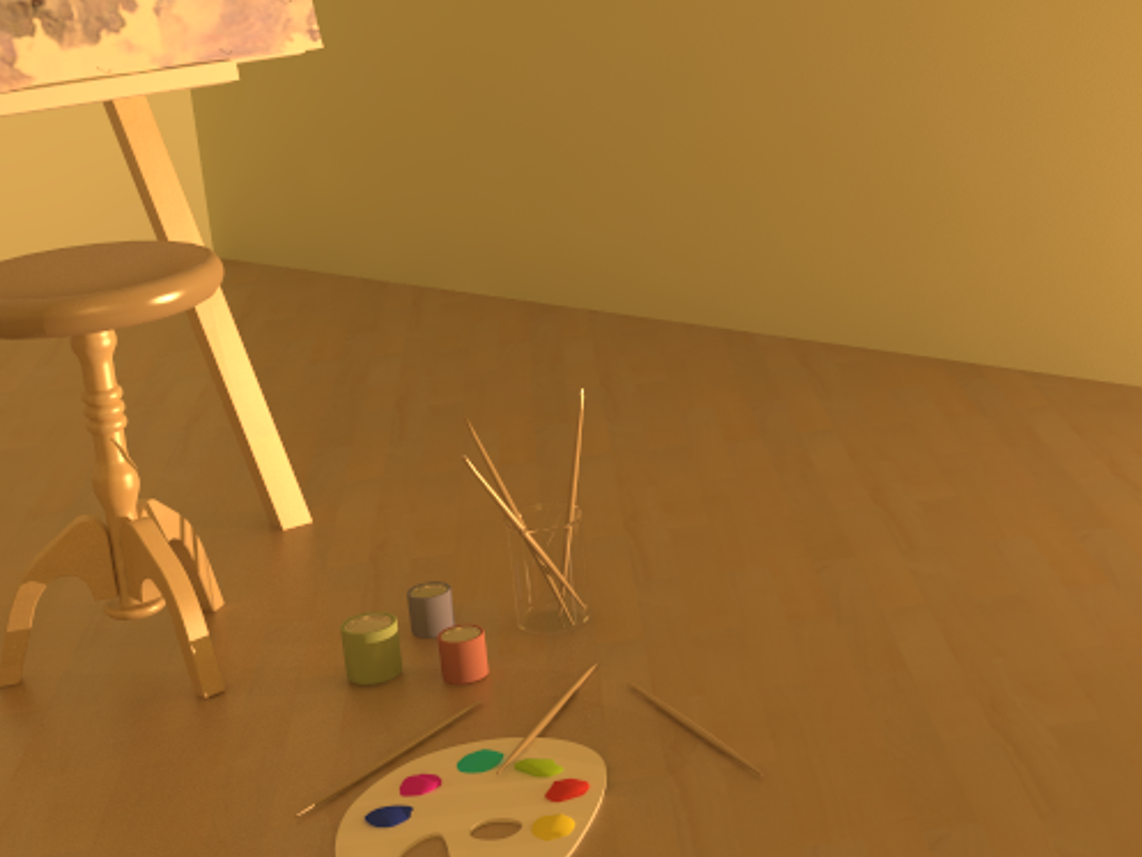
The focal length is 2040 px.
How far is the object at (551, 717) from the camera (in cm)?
252.0
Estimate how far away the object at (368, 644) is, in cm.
267.8
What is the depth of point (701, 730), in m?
2.467
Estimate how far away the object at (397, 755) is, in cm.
244.9
